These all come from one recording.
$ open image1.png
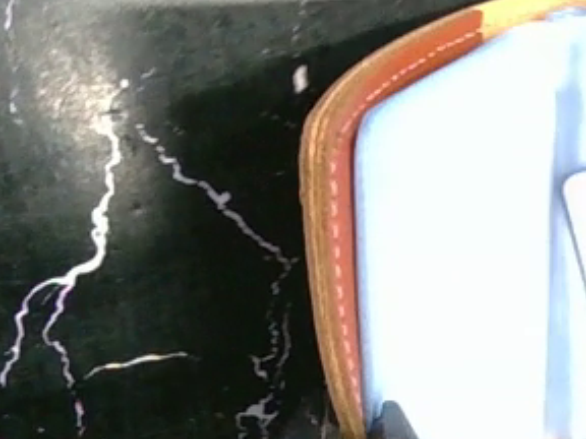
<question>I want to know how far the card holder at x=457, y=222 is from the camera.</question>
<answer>It's 153 mm away.</answer>
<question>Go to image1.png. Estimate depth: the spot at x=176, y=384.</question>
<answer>About 150 mm.</answer>
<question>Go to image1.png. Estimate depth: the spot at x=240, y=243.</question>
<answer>Its depth is about 147 mm.</answer>
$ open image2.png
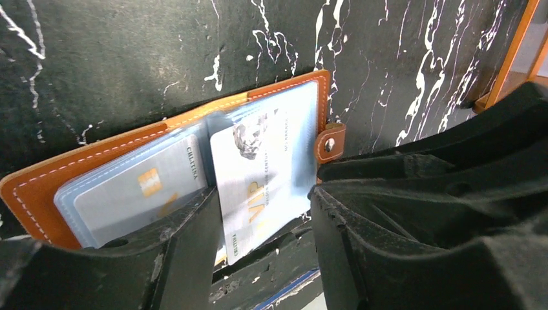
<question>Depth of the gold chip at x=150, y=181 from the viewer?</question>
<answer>117 mm, roughly.</answer>
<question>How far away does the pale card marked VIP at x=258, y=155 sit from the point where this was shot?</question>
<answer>Looks like 147 mm.</answer>
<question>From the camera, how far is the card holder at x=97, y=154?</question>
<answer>That's 105 mm.</answer>
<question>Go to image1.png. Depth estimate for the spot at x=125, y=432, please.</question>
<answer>Somewhere near 148 mm.</answer>
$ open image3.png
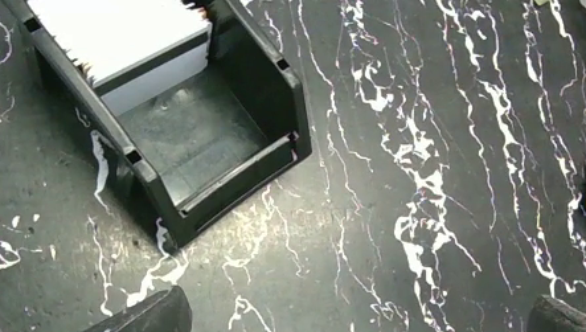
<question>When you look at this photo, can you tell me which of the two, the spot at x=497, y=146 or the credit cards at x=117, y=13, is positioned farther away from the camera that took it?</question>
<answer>It would be the spot at x=497, y=146.</answer>
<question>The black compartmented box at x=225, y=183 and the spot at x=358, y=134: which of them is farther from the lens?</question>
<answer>Probably the spot at x=358, y=134.</answer>
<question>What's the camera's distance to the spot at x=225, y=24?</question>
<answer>I'd estimate 399 mm.</answer>
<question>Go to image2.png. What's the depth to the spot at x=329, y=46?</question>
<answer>The depth is 166 mm.</answer>
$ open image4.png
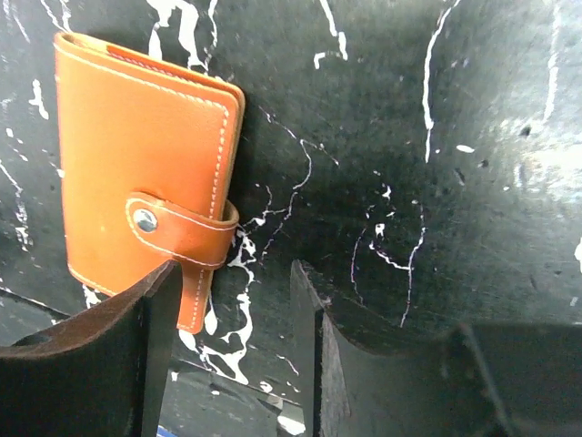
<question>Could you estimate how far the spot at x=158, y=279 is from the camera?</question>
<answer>It's 117 mm away.</answer>
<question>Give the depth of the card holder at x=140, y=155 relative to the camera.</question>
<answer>134 mm from the camera.</answer>
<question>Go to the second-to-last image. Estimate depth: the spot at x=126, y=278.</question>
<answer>Looks like 394 mm.</answer>
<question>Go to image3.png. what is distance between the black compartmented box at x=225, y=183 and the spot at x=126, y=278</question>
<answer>Roughly 93 mm in a straight line.</answer>
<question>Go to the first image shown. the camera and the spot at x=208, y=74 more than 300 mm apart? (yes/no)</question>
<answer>No</answer>
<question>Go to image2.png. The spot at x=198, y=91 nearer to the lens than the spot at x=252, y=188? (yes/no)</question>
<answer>Yes</answer>
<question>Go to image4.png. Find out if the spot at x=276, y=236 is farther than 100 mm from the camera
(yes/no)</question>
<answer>Yes</answer>
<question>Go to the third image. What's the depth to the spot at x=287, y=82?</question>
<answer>That's 383 mm.</answer>
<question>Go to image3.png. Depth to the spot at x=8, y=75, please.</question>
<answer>Close to 407 mm.</answer>
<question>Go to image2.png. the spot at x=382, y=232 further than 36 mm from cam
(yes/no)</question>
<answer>Yes</answer>
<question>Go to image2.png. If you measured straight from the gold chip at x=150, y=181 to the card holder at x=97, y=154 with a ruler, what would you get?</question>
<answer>Around 23 mm, point to point.</answer>
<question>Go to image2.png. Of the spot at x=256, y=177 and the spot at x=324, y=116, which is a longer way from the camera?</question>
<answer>That would be the spot at x=324, y=116.</answer>
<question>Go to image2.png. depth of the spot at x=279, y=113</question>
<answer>Around 148 mm.</answer>
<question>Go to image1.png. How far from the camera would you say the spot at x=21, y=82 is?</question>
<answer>About 124 mm.</answer>
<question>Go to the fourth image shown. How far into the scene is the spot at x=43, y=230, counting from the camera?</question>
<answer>About 202 mm from the camera.</answer>
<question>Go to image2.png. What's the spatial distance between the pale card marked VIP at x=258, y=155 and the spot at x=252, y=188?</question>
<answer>That's roughly 20 mm.</answer>
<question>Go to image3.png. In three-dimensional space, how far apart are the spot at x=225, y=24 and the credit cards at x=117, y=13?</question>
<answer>I'd say 67 mm.</answer>
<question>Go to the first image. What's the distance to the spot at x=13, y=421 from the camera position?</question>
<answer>The camera is 138 mm from the spot at x=13, y=421.</answer>
